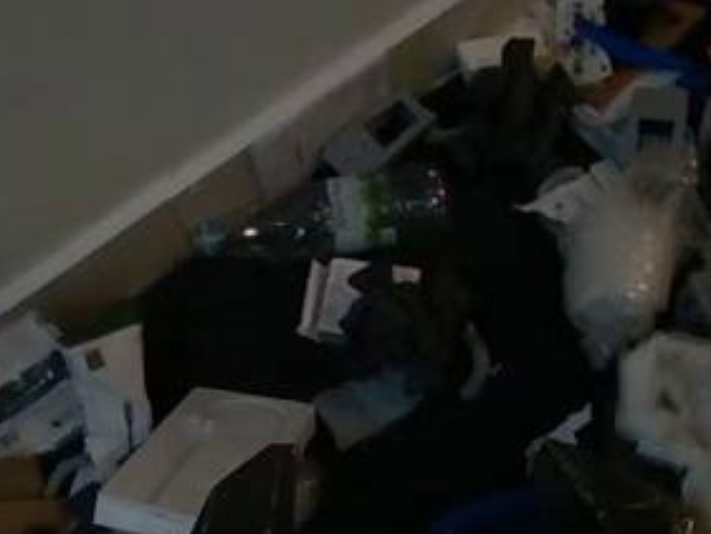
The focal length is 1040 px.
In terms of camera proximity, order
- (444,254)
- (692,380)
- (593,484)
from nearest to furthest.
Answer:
(593,484) → (692,380) → (444,254)

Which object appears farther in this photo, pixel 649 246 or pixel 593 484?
pixel 649 246

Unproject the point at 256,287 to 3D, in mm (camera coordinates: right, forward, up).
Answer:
(-68, 702, -15)

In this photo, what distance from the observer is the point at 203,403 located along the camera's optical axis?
655 mm

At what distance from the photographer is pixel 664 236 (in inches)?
25.03

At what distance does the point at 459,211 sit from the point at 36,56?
29.2cm

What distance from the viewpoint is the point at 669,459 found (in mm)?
534

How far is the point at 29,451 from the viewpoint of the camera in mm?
662

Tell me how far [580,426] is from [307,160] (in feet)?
0.846

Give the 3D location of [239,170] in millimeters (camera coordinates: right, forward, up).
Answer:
(-77, 683, 63)

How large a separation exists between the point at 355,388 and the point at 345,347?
2.7 cm

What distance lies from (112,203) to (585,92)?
32.9cm

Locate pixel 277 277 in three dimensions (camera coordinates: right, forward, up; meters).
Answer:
(-0.054, 0.702, -0.008)

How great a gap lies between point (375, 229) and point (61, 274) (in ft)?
0.665

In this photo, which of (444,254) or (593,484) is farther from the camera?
(444,254)

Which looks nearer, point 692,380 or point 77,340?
point 692,380

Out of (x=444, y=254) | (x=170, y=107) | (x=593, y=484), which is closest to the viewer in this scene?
(x=593, y=484)

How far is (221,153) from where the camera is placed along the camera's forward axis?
665mm

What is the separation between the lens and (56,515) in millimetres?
643

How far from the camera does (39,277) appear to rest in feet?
2.111

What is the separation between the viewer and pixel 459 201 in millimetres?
691

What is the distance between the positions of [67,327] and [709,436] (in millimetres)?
413

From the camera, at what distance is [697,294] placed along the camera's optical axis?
628 mm
